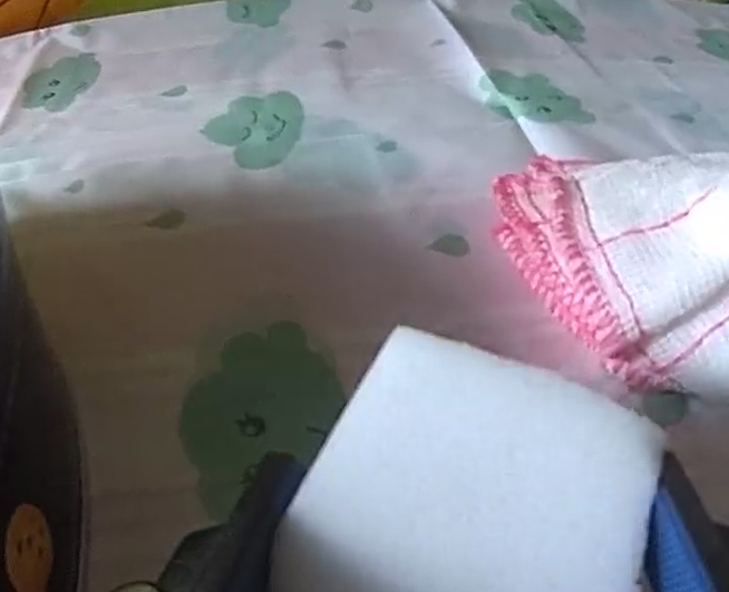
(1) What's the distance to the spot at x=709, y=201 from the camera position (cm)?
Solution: 16.6cm
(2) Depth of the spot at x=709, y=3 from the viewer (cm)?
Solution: 42.2cm
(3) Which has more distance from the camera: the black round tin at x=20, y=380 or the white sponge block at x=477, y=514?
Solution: The black round tin
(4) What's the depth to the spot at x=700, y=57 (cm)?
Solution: 35.7cm
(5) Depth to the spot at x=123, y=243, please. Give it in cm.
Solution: 22.7cm
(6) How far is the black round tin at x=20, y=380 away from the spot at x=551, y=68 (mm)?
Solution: 291mm
